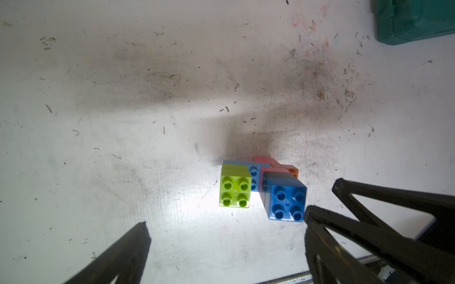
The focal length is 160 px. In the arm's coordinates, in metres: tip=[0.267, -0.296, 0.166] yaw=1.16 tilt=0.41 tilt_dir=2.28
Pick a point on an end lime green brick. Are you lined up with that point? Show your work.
End lime green brick: at (236, 176)
Going straight down, the gripper lands at: (208, 166)
Error right in the image ≈ 0.026 m
Error up in the image ≈ 0.005 m (measured parallel to the ground, though from here the point appears below the landing spot)
Image right, in the arm's axes = (cos(yaw), sin(yaw)) = (cos(1.16), sin(1.16)) = (0.399, 0.917)
Image up, in the arm's axes = (-sin(yaw), cos(yaw)) = (-0.917, 0.399)
Move = error right × image right + error up × image up = 0.026 × (0.399, 0.917) + 0.005 × (-0.917, 0.399) = (0.006, 0.026) m
New position = tip + move = (0.267, -0.296) + (0.006, 0.026) = (0.273, -0.270) m
Length of the move = √(0.006² + 0.026²) = 0.027 m
Lined up (within 0.02 m)? 0.027 ≥ 0.02, so no
